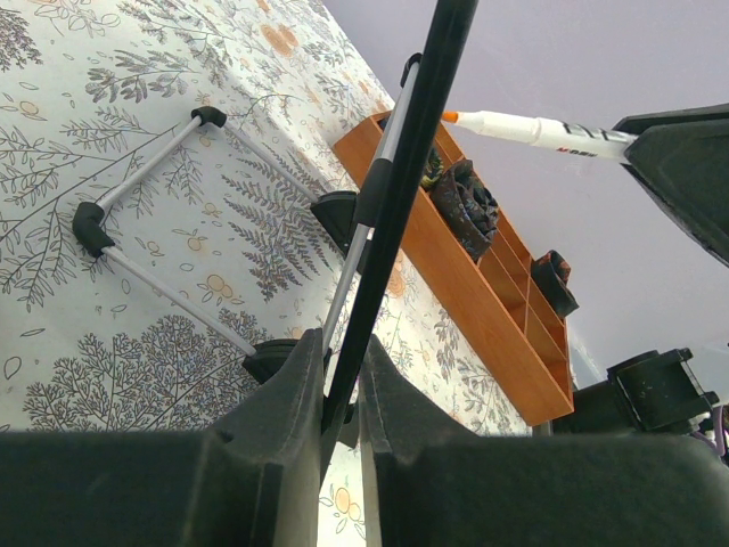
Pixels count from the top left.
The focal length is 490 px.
The 3D distance between pixel x=455, y=373 and pixel x=18, y=86 comes to 377 mm.
The picture puts pixel x=78, y=402 at a depth of 185 mm.
As the crow flies, pixel x=78, y=402 to pixel x=455, y=152 is 581 mm.
Of pixel x=455, y=373 and pixel x=169, y=147, the more distant from the viewpoint is pixel x=455, y=373.
The depth of pixel x=18, y=86 is 235 mm.
